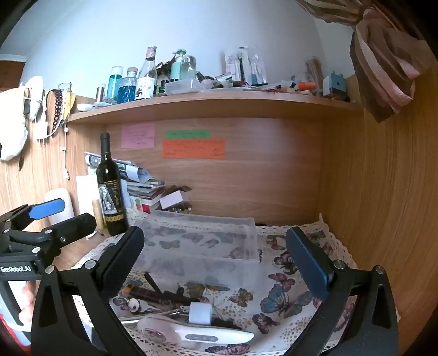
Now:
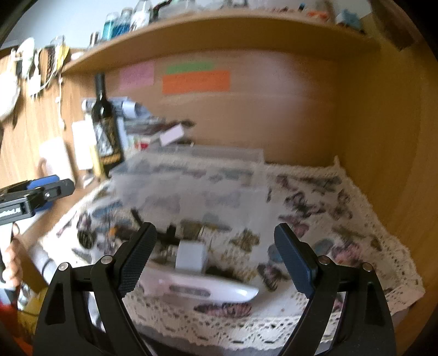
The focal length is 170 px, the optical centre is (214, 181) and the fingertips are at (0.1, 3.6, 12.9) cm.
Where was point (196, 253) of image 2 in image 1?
[205, 310]
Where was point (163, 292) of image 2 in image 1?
[179, 340]
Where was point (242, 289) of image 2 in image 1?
[242, 333]
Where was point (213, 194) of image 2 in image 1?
[211, 258]
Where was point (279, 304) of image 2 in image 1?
[271, 343]
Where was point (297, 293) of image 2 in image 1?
[284, 334]
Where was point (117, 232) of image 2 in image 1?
[131, 291]
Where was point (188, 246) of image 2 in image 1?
[198, 305]
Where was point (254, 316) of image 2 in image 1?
[252, 352]
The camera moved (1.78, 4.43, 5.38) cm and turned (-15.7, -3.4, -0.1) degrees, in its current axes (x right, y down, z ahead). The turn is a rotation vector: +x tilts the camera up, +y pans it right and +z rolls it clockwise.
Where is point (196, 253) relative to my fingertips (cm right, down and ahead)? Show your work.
In image 1: (205, 310)
Lens distortion: too large to triangulate
Depth by eye ≈ 16.6 cm
Right of the camera ≈ -1.9 cm
Down from the camera ≈ 7.6 cm
From the fingertips = (right, down, depth) − fingertips = (-1.9, 7.6, 16.6) − (0.1, 3.6, 12.9) = (-2.0, 4.0, 3.7) cm
Between the fingers? no
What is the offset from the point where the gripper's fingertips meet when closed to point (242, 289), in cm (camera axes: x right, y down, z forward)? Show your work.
In image 1: (242, 333)
Lens distortion: too large to triangulate
Depth by eye ≈ 13.6 cm
Right of the camera ≈ 2.6 cm
Down from the camera ≈ 10.3 cm
From the fingertips = (right, down, depth) − fingertips = (2.6, 10.3, 13.6) − (0.1, 3.6, 12.9) = (2.5, 6.7, 0.7) cm
Between the fingers? no
